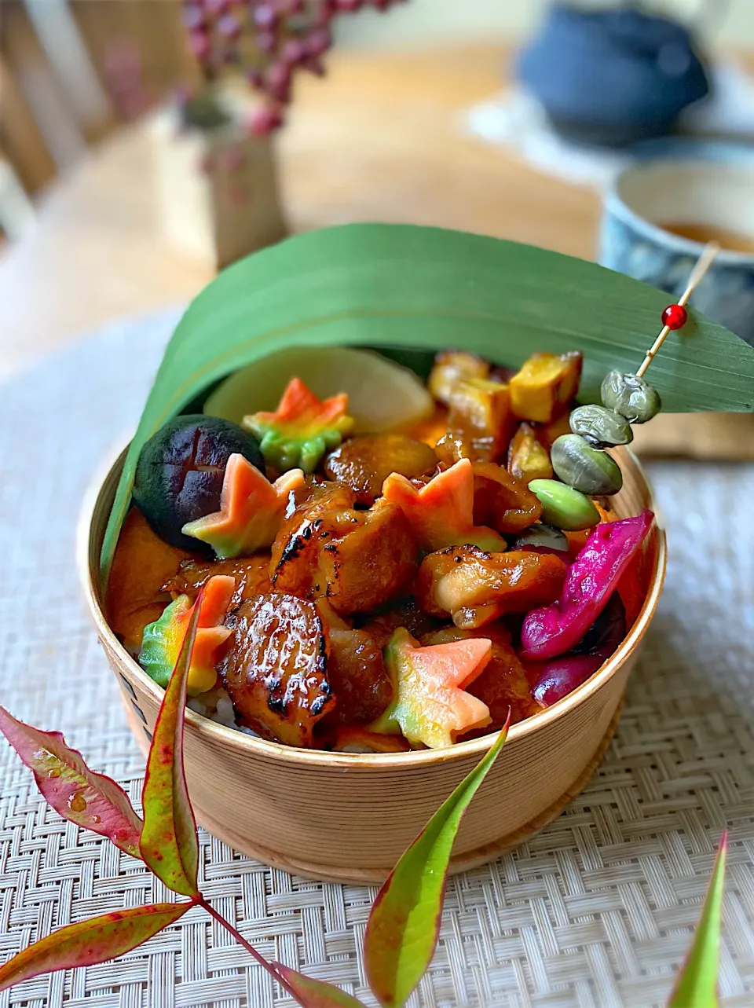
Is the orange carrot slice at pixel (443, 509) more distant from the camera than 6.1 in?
Yep

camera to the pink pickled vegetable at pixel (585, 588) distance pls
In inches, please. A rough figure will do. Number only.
11

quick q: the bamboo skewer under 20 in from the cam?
Yep

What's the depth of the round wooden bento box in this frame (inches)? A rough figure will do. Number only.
10

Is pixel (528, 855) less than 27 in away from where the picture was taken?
Yep

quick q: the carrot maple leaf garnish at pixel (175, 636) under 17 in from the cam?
Yep

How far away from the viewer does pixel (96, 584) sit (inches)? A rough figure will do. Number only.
11

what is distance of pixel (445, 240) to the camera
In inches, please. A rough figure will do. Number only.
12

